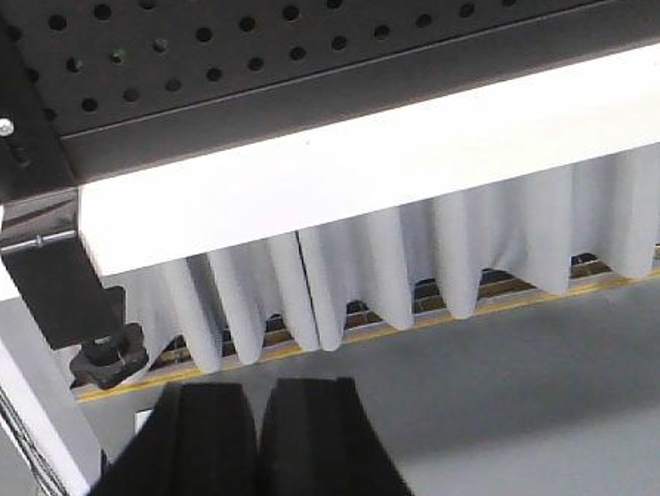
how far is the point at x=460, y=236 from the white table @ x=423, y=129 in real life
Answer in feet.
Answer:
3.2 ft
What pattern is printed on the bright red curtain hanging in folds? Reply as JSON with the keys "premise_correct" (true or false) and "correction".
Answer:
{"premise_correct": false, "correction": "The hanging folded curtain is pale grey or white, not bright red, and it looks plain."}
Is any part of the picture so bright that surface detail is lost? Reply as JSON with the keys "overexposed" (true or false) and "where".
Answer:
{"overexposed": true, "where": "the broad white strip running across the picture"}
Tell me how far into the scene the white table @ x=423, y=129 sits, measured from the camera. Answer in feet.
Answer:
1.0 ft
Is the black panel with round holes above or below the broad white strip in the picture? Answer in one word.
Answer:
Above
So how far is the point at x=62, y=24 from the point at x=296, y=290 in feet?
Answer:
3.3 ft
